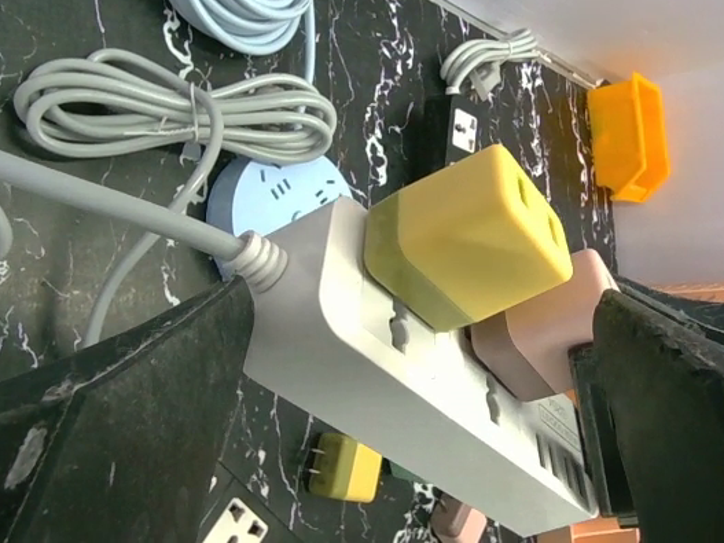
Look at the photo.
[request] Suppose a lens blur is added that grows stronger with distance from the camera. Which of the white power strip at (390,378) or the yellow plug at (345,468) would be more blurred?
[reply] The yellow plug
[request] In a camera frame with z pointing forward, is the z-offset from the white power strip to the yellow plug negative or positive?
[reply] Positive
